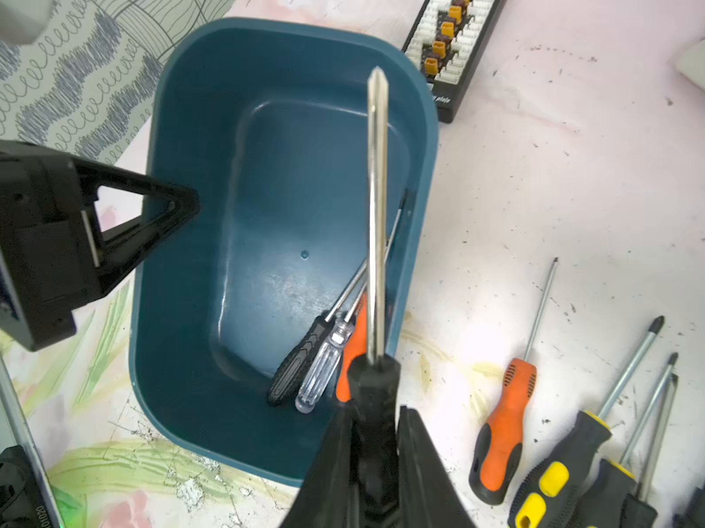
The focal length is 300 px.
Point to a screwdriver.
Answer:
(376, 207)

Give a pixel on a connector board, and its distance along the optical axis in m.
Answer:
[451,46], 0.258 m

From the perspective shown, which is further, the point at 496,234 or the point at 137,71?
the point at 137,71

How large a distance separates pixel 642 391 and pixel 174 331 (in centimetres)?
31.9

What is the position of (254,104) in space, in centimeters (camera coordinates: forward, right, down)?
(23.6, -7.6, -11.6)

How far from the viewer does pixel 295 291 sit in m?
0.243

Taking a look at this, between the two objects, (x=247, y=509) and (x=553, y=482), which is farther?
(x=247, y=509)

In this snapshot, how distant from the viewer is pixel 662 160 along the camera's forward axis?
19.6cm

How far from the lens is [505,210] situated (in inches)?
8.89

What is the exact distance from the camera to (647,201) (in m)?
0.194

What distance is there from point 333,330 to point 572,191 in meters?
0.206

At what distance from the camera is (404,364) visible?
22.9cm

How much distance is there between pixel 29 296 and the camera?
11.7 centimetres

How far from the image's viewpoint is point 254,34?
17.8 cm

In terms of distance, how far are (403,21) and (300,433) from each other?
1.201 ft

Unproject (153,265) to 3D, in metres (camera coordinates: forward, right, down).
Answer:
(0.203, -0.130, 0.001)

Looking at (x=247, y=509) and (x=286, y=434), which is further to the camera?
(x=247, y=509)

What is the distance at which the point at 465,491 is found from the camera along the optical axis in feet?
0.655
